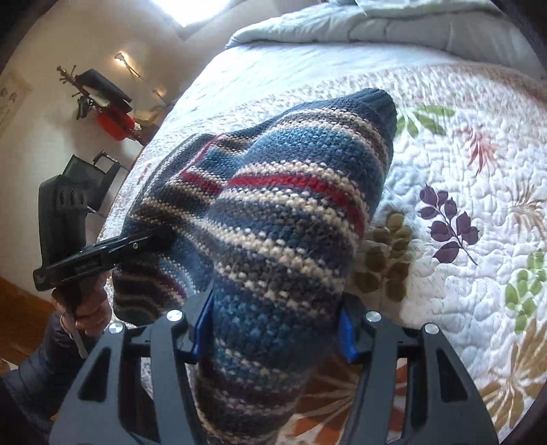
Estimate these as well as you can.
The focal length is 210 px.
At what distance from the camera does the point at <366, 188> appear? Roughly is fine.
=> Somewhere near 3 in.
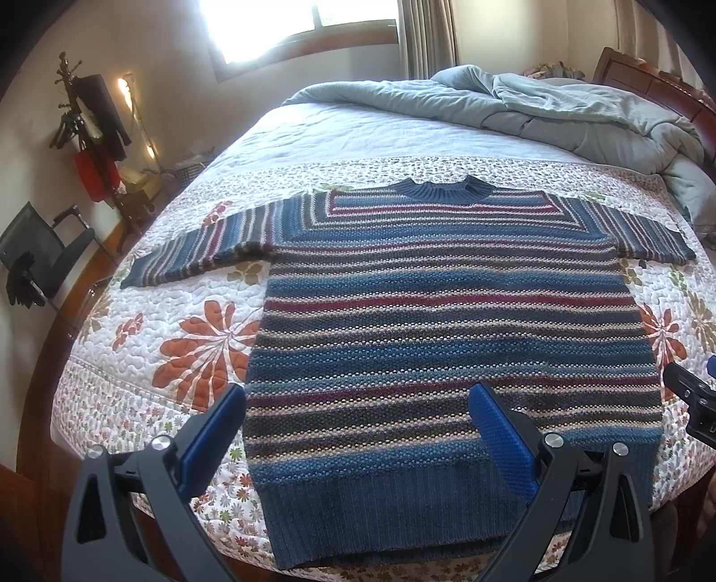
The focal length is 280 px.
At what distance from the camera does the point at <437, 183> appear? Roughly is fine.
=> Somewhere near 18 in.
